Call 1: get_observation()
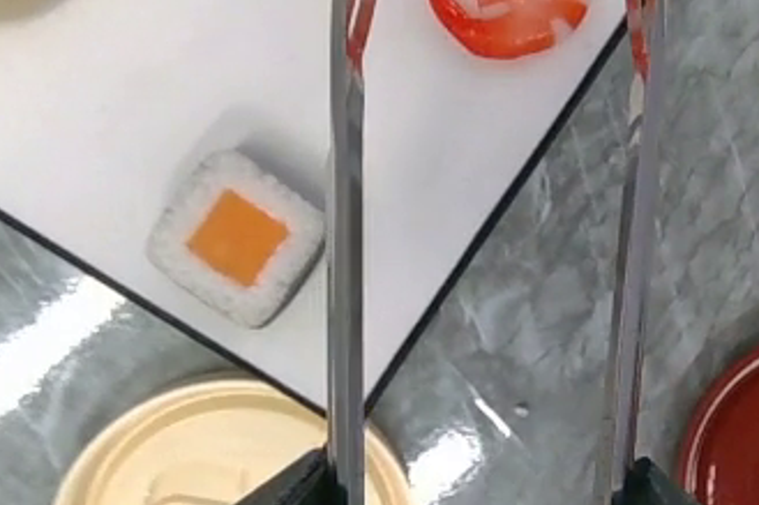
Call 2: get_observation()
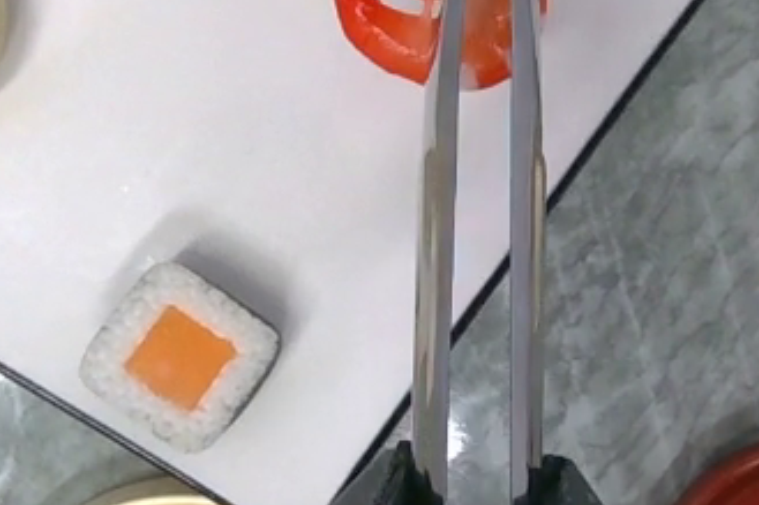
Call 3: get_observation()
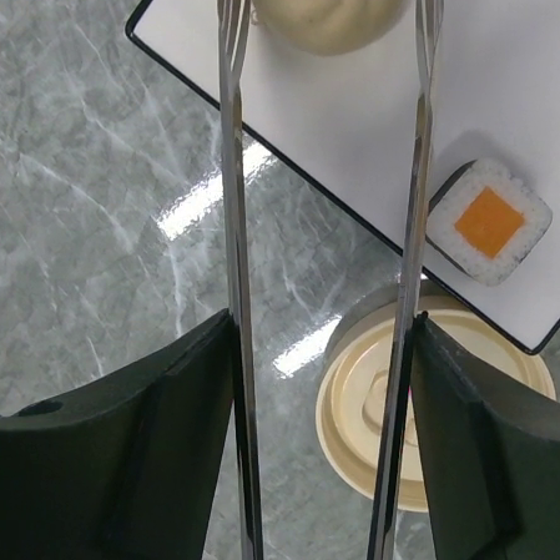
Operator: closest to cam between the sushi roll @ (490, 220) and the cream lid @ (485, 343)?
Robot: The sushi roll
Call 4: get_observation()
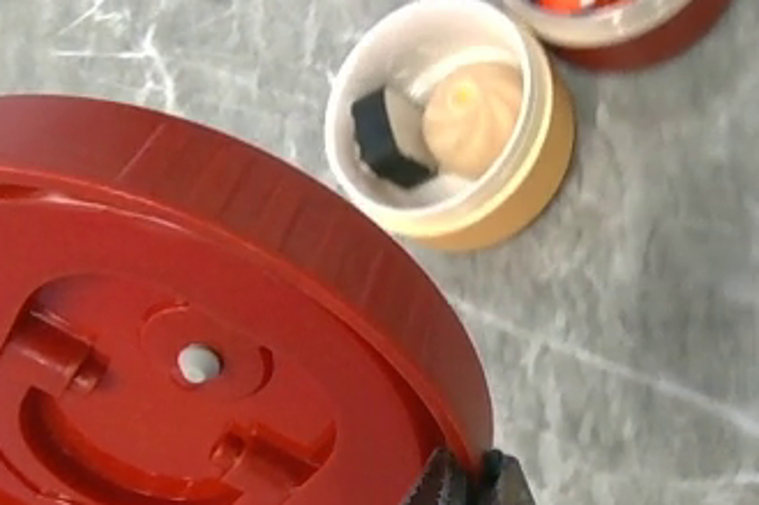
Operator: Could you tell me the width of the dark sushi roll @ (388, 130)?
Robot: 3.2 centimetres
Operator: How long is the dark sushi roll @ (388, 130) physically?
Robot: 4.8 centimetres
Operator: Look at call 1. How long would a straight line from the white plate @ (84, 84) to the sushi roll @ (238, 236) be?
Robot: 6.5 centimetres
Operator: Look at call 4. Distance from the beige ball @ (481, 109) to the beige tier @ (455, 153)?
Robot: 2.3 centimetres
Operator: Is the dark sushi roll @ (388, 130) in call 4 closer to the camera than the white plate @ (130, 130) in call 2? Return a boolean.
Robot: False
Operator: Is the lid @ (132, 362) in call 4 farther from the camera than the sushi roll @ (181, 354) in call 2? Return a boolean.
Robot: False
